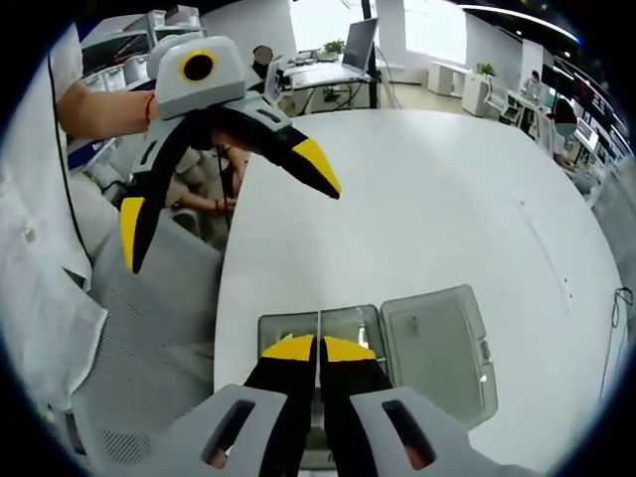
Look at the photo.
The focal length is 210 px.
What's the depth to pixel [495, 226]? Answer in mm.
265 millimetres
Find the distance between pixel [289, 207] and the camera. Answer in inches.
13.4 inches
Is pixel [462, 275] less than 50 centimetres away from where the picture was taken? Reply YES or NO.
YES
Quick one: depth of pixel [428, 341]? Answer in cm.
17.1 centimetres
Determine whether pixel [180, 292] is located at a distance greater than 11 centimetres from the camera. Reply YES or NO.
YES
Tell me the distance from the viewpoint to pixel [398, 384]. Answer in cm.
15.1 centimetres
